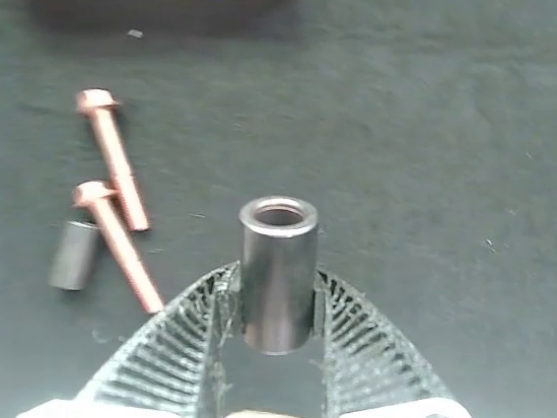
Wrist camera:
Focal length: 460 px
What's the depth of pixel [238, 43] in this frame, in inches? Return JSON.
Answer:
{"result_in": 10.5}
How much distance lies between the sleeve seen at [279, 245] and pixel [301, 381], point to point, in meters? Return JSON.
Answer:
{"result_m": 0.167}
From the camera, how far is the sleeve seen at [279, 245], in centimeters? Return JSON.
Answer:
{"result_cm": 10.9}
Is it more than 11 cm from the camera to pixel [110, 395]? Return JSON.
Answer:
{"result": false}
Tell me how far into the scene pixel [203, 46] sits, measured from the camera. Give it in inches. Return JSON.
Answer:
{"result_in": 10.6}
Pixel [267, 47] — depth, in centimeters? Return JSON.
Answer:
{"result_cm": 26.6}
